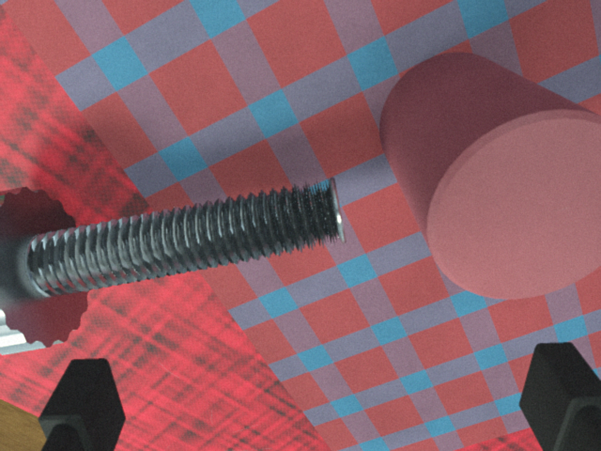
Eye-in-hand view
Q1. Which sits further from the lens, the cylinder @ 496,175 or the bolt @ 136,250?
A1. the bolt

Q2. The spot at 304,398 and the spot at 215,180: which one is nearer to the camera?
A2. the spot at 215,180

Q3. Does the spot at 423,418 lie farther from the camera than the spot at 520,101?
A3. yes

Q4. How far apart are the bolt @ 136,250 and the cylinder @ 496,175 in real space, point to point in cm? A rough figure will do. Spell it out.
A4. nine centimetres

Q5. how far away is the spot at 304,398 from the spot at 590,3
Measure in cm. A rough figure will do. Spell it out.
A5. eighteen centimetres

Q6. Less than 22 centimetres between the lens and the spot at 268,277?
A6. yes

